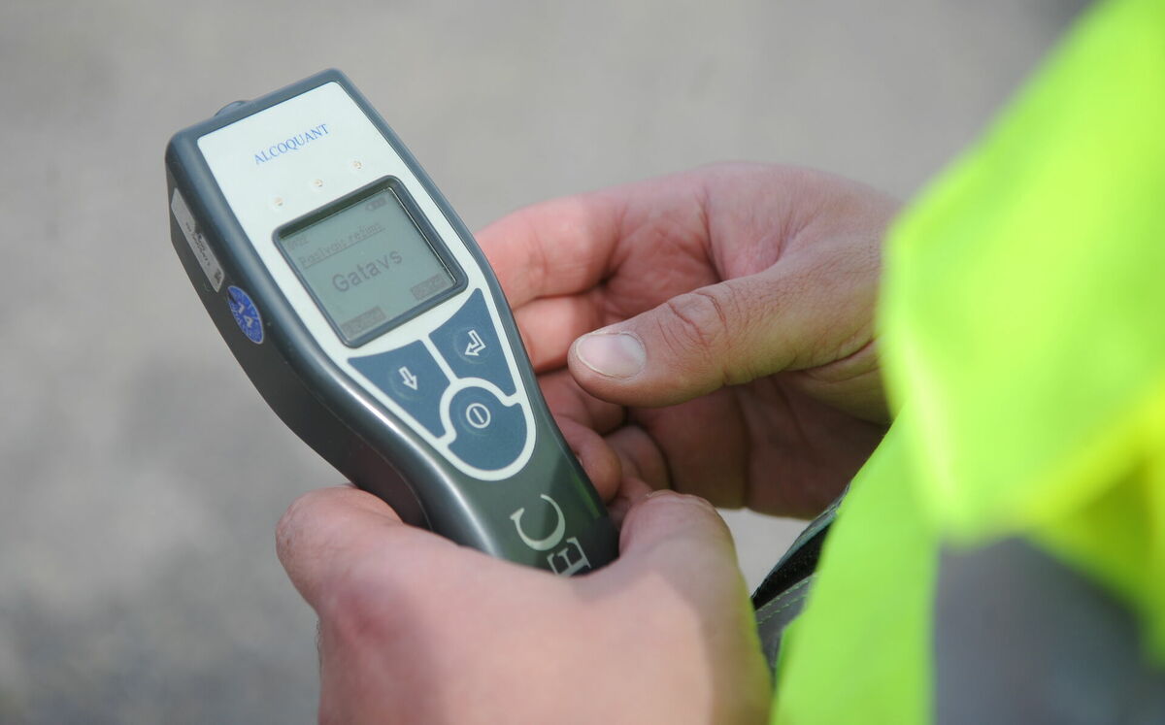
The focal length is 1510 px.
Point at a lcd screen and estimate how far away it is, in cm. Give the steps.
Position in the image: (367, 265)
Endpoints: (281, 248), (453, 281)
Size in pixels = sqrt((453 - 281)^2 + (281 - 248)^2) = 175 px
Real size: about 4.4 cm
Distance from the camera = focal length * real size / size in pixels = 1510 * 4.4 / 175 = 38.0 cm
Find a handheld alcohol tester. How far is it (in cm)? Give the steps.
Position in the image: (375, 322)
Endpoints: (217, 115), (571, 574)
Size in pixels = sqrt((571 - 217)^2 + (574 - 115)^2) = 580 px
Real size: about 14.1 cm
Distance from the camera = focal length * real size / size in pixels = 1510 * 14.1 / 580 = 36.7 cm
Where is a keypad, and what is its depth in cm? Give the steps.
Position in the image: (471, 402)
Endpoints: (415, 342), (517, 456)
Size in pixels = sqrt((517 - 415)^2 + (456 - 342)^2) = 153 px
Real size: about 3.8 cm
Distance from the camera = focal length * real size / size in pixels = 1510 * 3.8 / 153 = 37.5 cm
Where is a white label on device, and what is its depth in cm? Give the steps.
Position in the image: (197, 240)
Endpoints: (174, 190), (221, 288)
Size in pixels = sqrt((221 - 174)^2 + (288 - 190)^2) = 109 px
Real size: about 2.6 cm
Distance from the camera = focal length * real size / size in pixels = 1510 * 2.6 / 109 = 36.0 cm
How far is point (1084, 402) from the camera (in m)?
0.220
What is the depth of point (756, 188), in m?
0.445
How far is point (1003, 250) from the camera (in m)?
0.229
